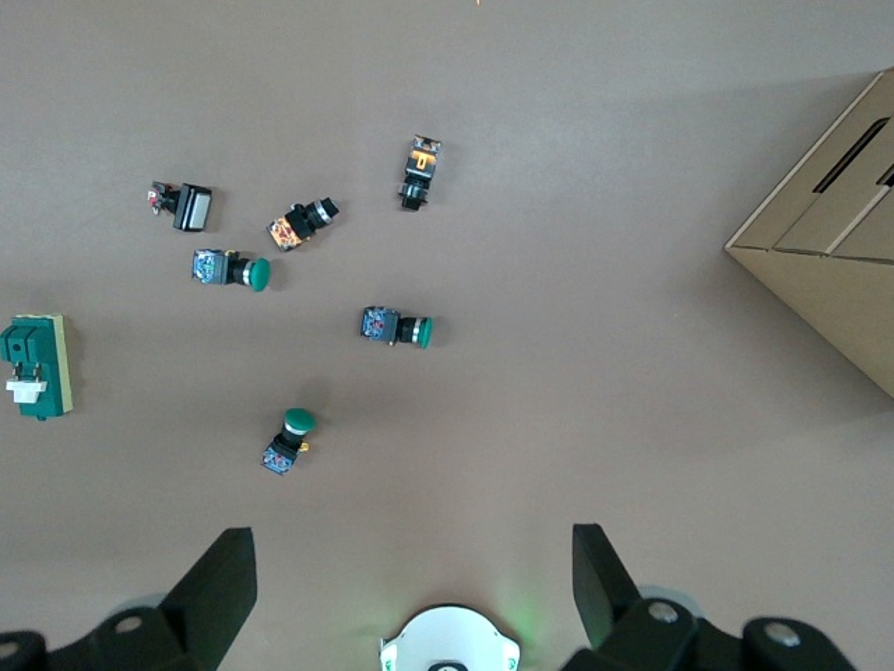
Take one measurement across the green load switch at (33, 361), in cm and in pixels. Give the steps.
Real size ≈ 12.5 cm
Edge pixels: (29, 315), (40, 419)
Size in pixels = sqrt((40 - 29)^2 + (419 - 315)^2) = 105 px
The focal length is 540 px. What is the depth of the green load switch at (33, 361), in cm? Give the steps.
Depth = focal length * real size / size in pixels = 540 * 12.5 / 105 = 64.3 cm
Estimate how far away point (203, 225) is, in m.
0.61
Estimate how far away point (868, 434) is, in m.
0.67
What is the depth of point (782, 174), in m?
0.60
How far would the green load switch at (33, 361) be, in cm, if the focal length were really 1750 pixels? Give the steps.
Depth = focal length * real size / size in pixels = 1750 * 12.5 / 105 = 208.3 cm
